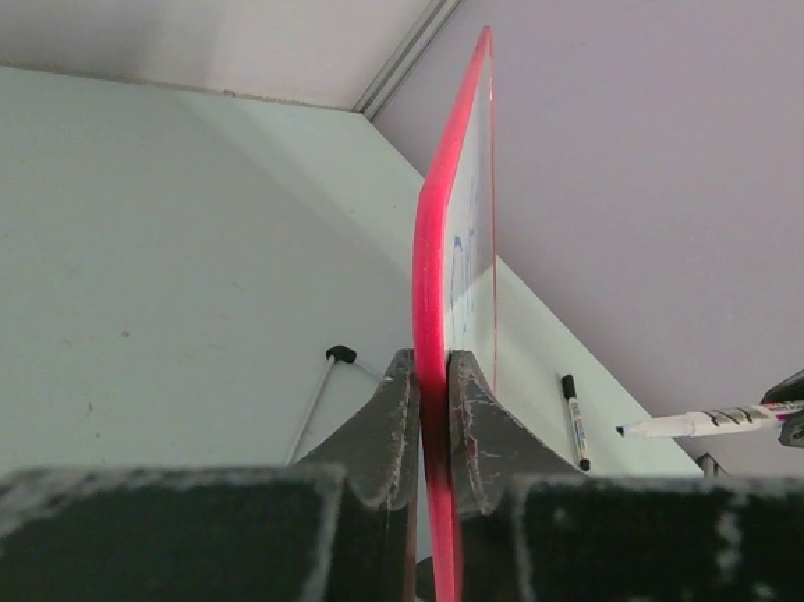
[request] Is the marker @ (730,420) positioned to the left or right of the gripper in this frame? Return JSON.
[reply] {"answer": "right"}
